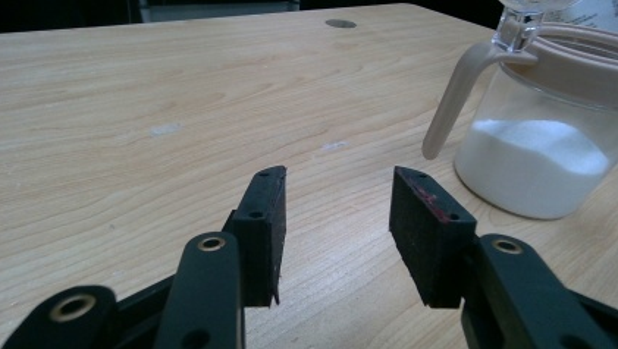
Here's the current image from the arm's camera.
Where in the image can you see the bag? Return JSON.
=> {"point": null}
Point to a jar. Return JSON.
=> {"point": [543, 156]}
